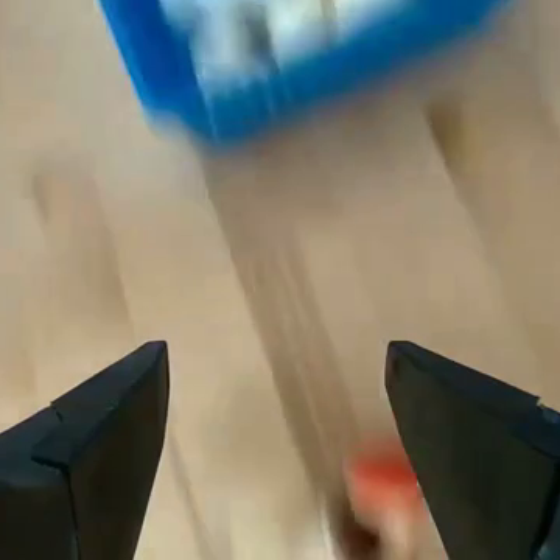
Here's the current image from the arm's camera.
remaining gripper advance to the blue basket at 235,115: 4.1 in
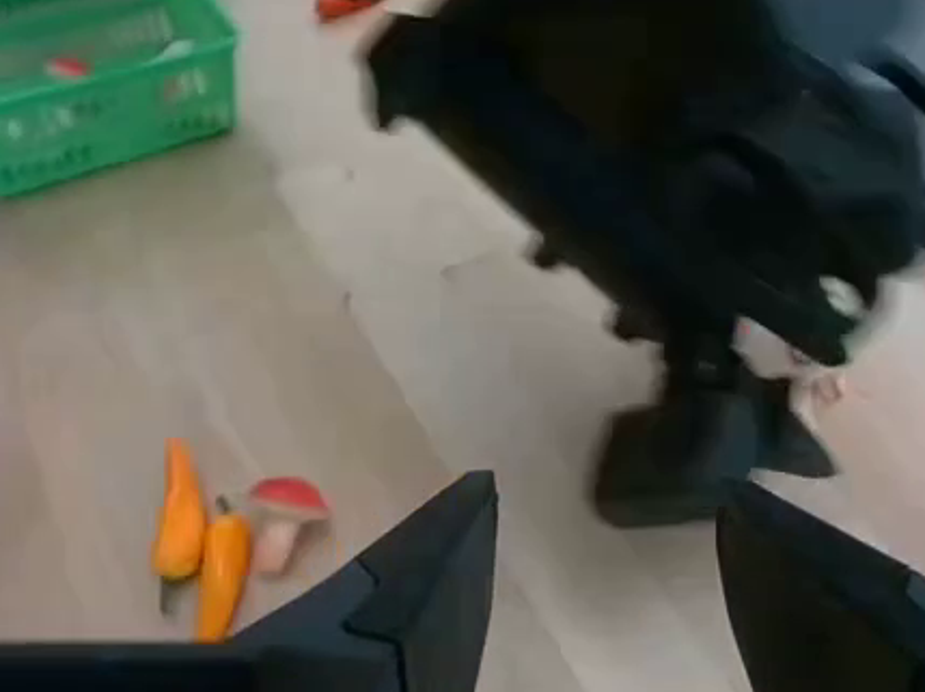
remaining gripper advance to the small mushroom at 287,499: 5.0 in
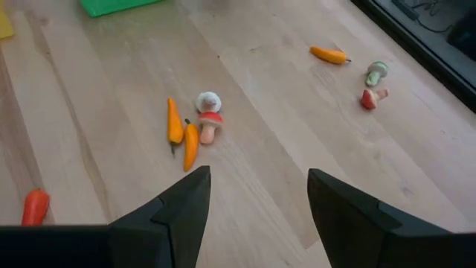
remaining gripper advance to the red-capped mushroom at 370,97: 8.7 in
